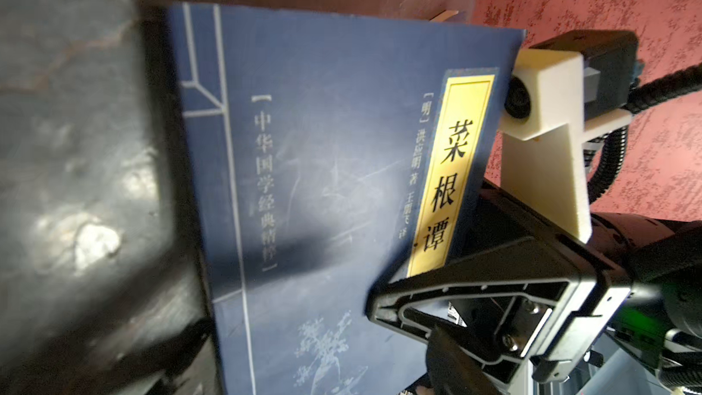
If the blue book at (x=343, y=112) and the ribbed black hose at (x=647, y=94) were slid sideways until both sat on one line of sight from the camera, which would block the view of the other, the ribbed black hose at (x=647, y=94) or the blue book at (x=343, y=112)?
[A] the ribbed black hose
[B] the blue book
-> [B]
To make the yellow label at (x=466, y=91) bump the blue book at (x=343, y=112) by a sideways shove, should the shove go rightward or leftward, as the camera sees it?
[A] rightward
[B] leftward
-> [B]
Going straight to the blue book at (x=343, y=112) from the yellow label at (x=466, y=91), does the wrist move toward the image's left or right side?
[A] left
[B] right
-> [A]
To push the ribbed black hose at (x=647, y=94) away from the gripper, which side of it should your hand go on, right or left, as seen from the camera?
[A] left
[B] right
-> [A]
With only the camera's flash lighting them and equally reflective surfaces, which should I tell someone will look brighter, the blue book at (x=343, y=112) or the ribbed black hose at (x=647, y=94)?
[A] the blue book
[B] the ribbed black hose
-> [A]
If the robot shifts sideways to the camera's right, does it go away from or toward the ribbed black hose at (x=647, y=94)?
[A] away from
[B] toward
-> [B]
